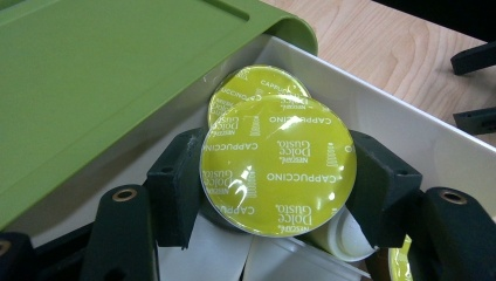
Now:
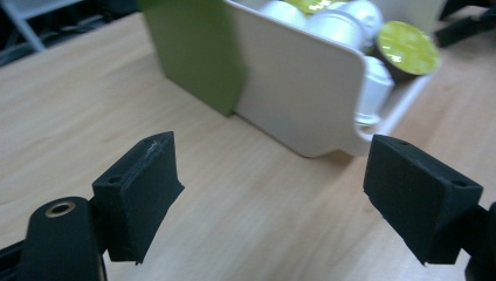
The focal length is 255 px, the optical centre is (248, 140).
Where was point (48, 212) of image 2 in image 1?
on the gripper
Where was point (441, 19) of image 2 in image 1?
[460, 73]
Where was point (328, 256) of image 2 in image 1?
out of view
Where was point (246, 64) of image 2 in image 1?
out of view
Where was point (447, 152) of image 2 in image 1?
out of view
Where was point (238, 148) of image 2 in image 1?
out of view
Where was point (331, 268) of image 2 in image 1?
out of view
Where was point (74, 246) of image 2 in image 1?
on the gripper
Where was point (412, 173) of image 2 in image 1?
on the gripper
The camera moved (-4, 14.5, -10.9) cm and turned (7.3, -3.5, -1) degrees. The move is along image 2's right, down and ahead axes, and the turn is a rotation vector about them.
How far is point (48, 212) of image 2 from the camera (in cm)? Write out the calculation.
Match in image 1: it moves with the camera, so can't triangulate
Estimated depth ≈ 6.1 cm
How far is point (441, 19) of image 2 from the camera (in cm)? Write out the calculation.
Match in image 1: (460, 73)
Lens distortion: small
Corrected for the turn = (460, 73) rotated by (-7.3, 3.5, 1) degrees = (483, 108)
Disparity in y = 108 - 19 = 89 px
Pixels from centre = 108 - 140 = -32 px
Depth = (focal length × move down - pixels from centre × move ahead) / disparity = (255 × 14.5 - (-32) × (-10.9)) / 89 = (3697.5 - 348.8) / 89 = 3348.7 / 89 = 37.6 cm
